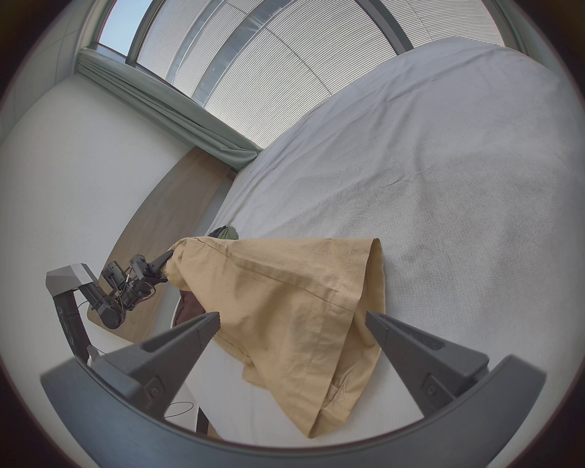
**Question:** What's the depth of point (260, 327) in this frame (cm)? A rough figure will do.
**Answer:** About 16 centimetres from the camera.

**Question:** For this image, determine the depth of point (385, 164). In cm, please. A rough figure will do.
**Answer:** Point (385, 164) sits about 22 centimetres away.

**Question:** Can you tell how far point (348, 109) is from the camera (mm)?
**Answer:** That's 439 millimetres.

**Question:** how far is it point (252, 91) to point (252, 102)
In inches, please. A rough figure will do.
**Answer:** The distance is about 3 inches.

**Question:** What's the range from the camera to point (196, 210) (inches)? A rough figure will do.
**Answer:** Approximately 41 inches.

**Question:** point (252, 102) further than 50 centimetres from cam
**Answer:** yes

